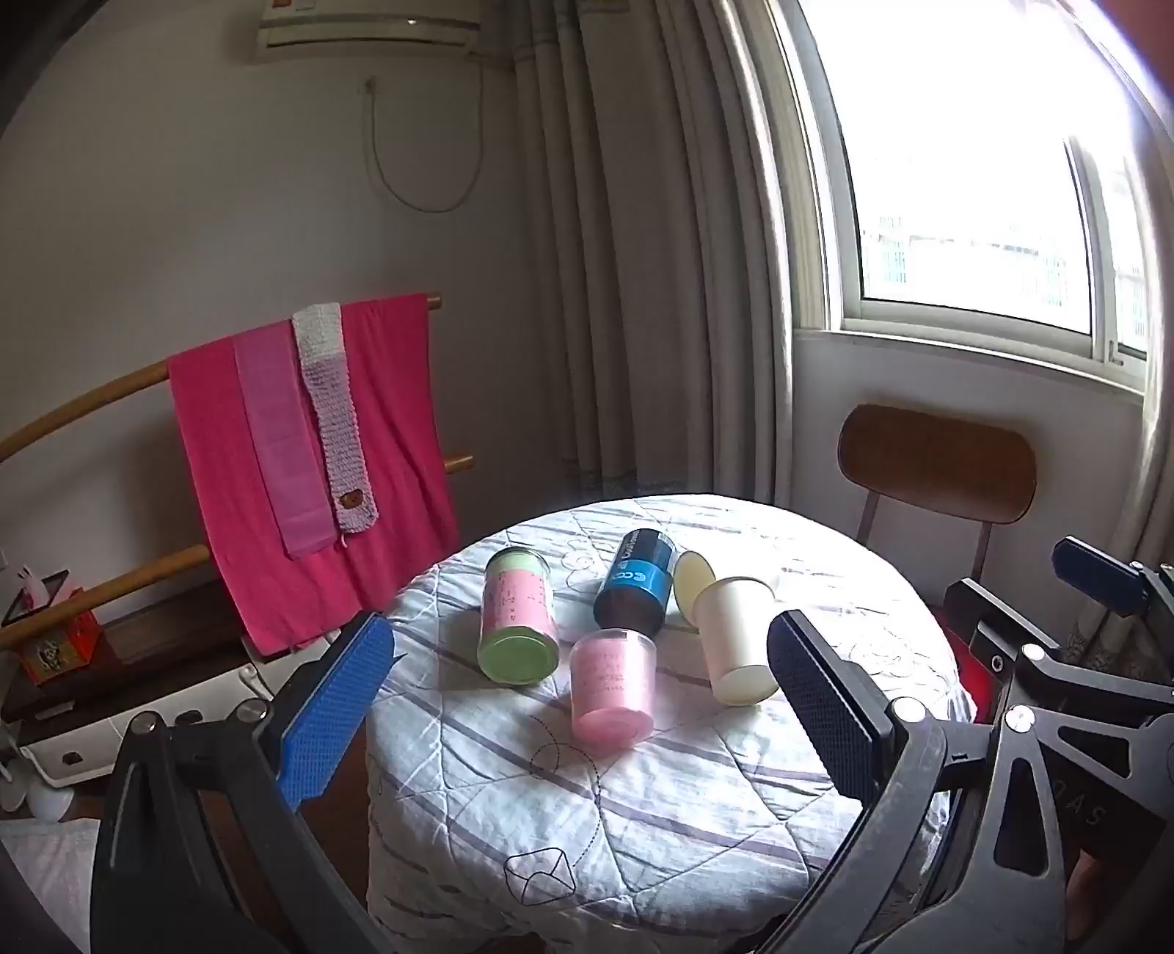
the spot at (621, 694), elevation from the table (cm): 5.0
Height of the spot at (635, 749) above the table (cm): 0.0
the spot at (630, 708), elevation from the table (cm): 4.5
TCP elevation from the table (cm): 19.8
